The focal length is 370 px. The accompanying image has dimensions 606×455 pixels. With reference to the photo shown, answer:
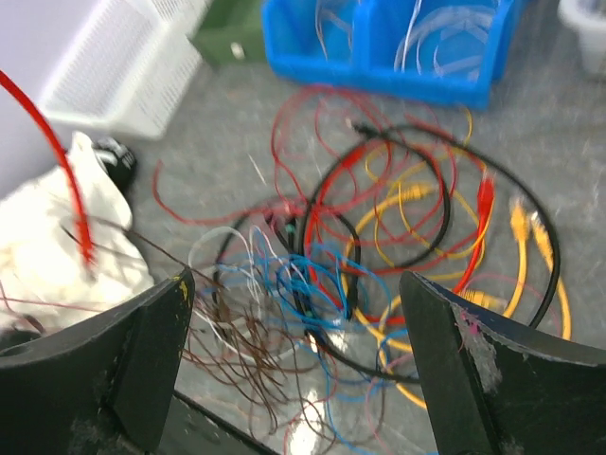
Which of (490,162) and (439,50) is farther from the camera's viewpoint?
(439,50)

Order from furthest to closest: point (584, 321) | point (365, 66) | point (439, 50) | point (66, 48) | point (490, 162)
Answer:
1. point (66, 48)
2. point (439, 50)
3. point (365, 66)
4. point (490, 162)
5. point (584, 321)

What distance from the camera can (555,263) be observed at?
13.58 inches

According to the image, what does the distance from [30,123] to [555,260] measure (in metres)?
0.834

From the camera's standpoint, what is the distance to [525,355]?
0.223ft

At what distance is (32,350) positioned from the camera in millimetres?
75

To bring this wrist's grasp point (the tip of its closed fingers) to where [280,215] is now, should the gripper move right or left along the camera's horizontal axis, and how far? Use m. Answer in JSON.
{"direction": "left", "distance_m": 0.025}

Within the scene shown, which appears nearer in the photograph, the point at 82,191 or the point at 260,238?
the point at 260,238

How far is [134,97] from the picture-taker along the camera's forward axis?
1.824ft

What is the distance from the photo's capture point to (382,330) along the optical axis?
1.261 ft

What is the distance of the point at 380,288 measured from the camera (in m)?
0.410

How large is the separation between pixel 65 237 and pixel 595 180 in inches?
24.80

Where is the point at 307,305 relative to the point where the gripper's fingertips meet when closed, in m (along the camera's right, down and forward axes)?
(0.009, 0.068, 0.275)

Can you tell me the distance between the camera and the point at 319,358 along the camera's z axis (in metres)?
0.406

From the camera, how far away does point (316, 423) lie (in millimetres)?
386

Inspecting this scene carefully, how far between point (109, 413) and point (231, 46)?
619mm

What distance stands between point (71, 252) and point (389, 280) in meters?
0.416

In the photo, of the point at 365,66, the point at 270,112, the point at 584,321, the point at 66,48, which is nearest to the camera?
the point at 584,321

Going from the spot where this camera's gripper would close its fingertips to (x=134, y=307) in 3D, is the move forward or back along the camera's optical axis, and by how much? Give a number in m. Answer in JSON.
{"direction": "back", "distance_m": 0.047}

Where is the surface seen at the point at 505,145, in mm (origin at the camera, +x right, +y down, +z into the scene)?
(231, -94, 415)

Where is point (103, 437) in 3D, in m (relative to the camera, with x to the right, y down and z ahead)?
(-0.044, 0.047, 0.082)

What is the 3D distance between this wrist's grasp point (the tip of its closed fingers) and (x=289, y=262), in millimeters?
299

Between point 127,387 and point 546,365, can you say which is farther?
point 127,387

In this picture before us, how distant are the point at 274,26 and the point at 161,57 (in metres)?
0.199

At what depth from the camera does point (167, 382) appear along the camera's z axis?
0.119 m

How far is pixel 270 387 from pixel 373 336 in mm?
131

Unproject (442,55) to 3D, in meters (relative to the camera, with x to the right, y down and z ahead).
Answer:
(0.187, -0.228, 0.485)
